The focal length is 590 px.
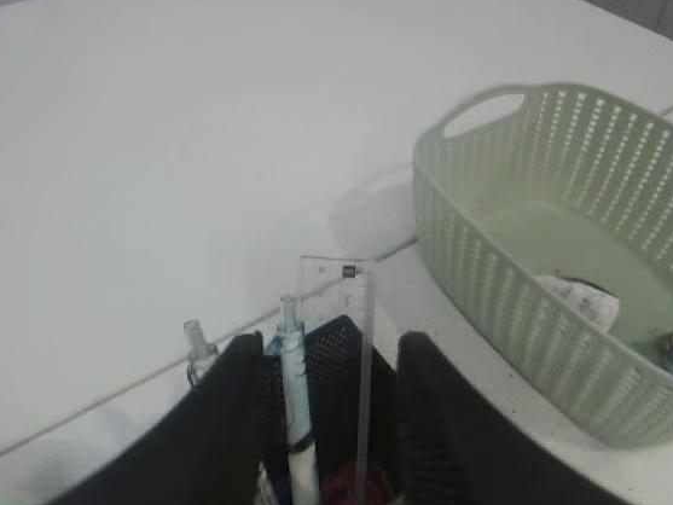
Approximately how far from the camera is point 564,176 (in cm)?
42.5

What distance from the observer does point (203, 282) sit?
1.304 feet

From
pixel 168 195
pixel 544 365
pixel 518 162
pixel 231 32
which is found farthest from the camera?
pixel 231 32

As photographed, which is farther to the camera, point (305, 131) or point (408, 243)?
point (305, 131)

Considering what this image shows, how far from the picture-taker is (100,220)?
0.438 meters

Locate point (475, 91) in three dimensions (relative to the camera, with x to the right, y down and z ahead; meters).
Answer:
(0.128, -0.149, 0.547)

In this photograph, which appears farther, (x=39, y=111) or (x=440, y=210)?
(x=39, y=111)

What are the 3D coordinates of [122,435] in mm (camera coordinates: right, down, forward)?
(-116, 99, 328)

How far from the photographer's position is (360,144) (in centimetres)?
49.6

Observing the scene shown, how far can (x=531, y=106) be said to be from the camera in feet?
1.298

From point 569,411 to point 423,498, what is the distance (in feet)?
0.824

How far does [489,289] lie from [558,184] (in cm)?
15.4

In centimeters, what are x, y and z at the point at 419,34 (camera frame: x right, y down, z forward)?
(8.8, -23.0, 61.9)

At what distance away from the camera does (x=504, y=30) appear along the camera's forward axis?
0.622m

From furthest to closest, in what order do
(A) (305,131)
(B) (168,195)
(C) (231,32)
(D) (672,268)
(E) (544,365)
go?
(C) (231,32)
(A) (305,131)
(B) (168,195)
(D) (672,268)
(E) (544,365)

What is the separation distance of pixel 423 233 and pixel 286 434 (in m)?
0.168

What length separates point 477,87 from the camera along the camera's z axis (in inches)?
21.63

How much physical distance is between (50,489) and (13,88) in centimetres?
40.9

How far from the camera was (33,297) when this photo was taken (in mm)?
391

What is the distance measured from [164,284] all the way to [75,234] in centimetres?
8.8

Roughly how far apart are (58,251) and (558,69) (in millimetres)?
468

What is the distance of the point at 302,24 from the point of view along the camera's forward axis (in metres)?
0.638

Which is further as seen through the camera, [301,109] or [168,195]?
[301,109]
